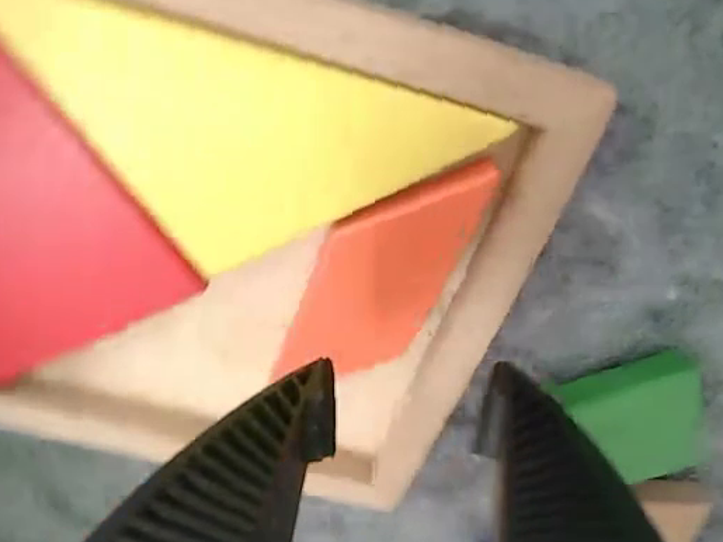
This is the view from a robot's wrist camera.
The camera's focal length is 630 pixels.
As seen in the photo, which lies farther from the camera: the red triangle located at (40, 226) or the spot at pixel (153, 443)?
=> The spot at pixel (153, 443).
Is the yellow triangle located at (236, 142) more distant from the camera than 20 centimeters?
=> Nope.
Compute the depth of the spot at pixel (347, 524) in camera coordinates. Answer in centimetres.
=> 19.1 centimeters.
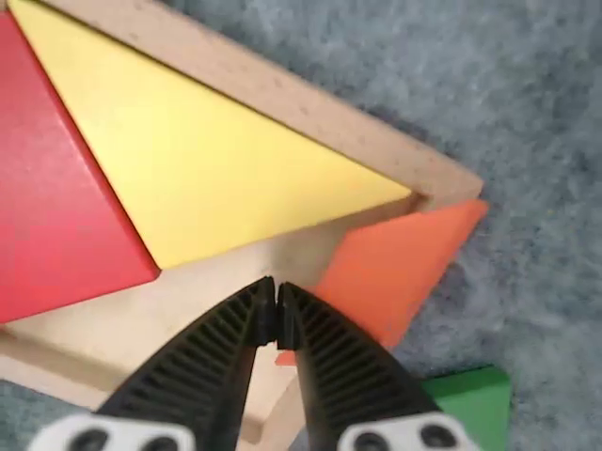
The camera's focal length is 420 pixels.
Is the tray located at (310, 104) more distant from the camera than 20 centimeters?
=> Nope.
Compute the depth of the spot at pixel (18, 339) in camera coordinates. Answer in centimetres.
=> 13.3 centimeters.
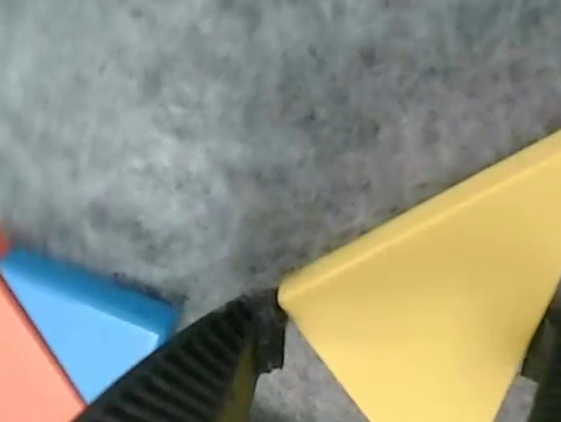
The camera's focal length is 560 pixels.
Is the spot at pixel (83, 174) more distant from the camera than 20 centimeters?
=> Nope.
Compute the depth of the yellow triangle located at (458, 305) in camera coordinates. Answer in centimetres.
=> 10.5 centimeters.
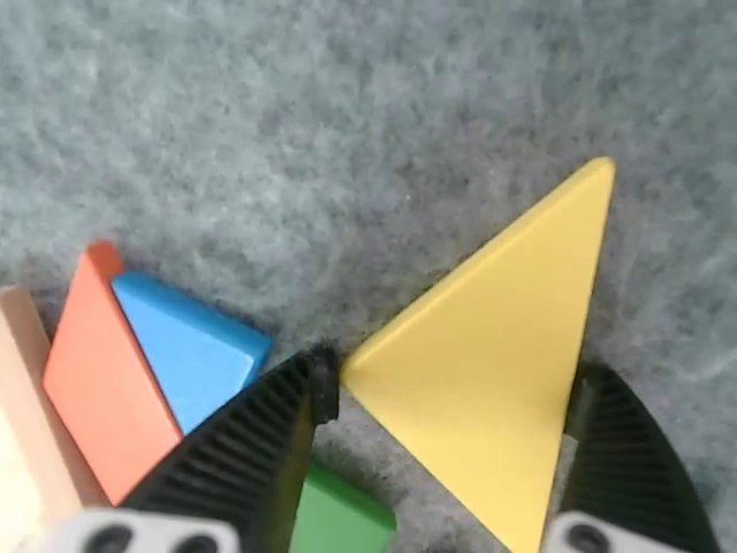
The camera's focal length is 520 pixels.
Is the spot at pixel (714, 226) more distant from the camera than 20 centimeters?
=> Nope.
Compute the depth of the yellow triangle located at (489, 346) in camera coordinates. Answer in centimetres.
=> 10.6 centimeters.
